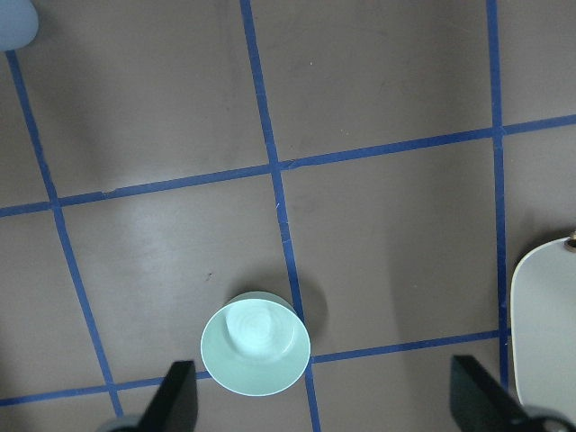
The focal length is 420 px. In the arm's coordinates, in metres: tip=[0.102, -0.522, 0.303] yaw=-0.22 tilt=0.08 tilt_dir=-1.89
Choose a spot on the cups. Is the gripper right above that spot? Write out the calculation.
Cups: at (13, 22)
Going straight down, the gripper lands at: (303, 215)
Error right in the image ≈ -0.251 m
Error up in the image ≈ 0.191 m
Image right, in the arm's axes = (cos(yaw), sin(yaw)) = (cos(-0.22), sin(-0.22)) = (0.976, -0.218)
Image up, in the arm's axes = (-sin(yaw), cos(yaw)) = (0.218, 0.976)
Move = error right × image right + error up × image up = -0.251 × (0.976, -0.218) + 0.191 × (0.218, 0.976) = (-0.203, 0.241) m
New position = tip + move = (0.102, -0.522) + (-0.203, 0.241) = (-0.101, -0.281) m
Length of the move = √((-0.203)² + 0.241²) = 0.315 m
Lined up (within 0.02 m)? 0.315 ≥ 0.02, so no
